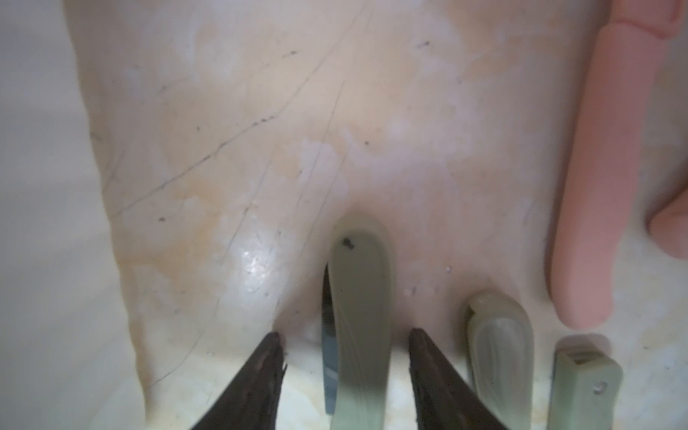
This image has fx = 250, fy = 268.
pixel column 611, row 352 further from lens than pixel column 275, row 37
(Y/N)
=> Y.
Say whether pixel column 547, row 100 is located less than 6.3 centimeters from the camera that shot this. (Y/N)
=> N.
Pixel column 611, row 352 and pixel column 275, row 222: distance in centimeters?
=> 14.6 centimeters.
How far is pixel column 632, row 239 from me, looking through this camera in centimeters?
=> 9.3 centimeters.
How far would I have to move to get from pixel column 467, row 257 to pixel column 632, row 180 in a straight line in centimeters?
=> 5.3 centimeters.
